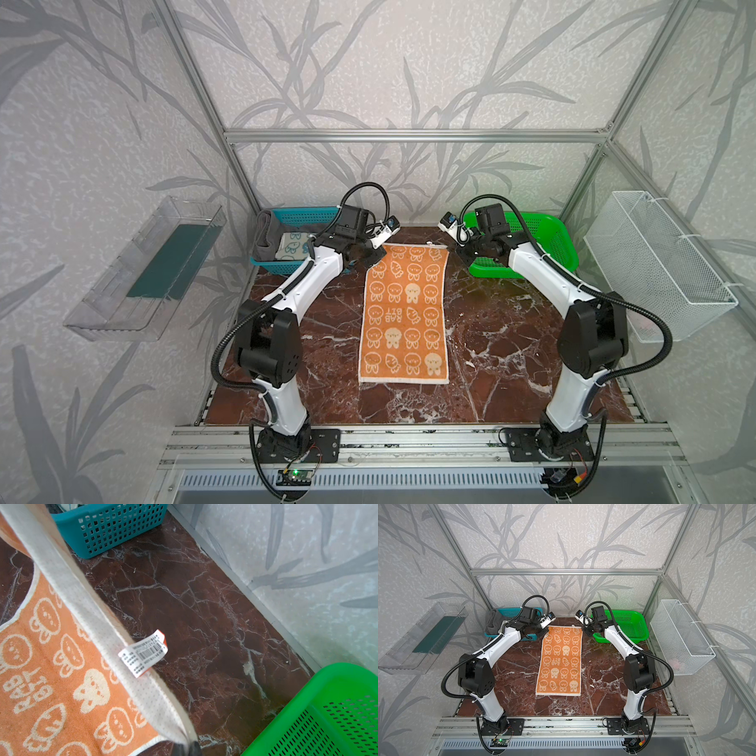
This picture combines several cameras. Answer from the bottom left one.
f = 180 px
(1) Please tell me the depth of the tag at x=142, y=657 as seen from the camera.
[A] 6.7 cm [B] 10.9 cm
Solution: [B] 10.9 cm
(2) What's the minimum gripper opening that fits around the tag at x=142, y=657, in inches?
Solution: 0.7 in
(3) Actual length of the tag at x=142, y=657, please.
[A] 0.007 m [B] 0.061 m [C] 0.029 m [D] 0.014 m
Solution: [C] 0.029 m
